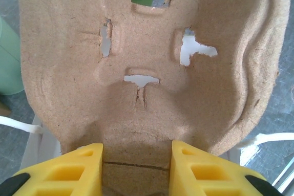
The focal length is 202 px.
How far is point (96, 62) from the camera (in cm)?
11.0
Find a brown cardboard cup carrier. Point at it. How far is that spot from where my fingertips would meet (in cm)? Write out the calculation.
Where the fingertips would meet: pixel (135, 152), depth ≈ 9.4 cm
Brown cardboard cup carrier: pixel (151, 56), depth ≈ 11.1 cm
Forward = object depth − fingertip depth = 11.1 − 9.4 = 1.7 cm
Right of the fingertips ≈ 0.9 cm
Down from the fingertips ≈ -4.6 cm
Straight-line distance = √(forward² + right² + down²) = √(1.7² + 0.9² + (-4.6)²) = 5.0 cm
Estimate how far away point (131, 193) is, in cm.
8.6
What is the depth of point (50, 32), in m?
0.09
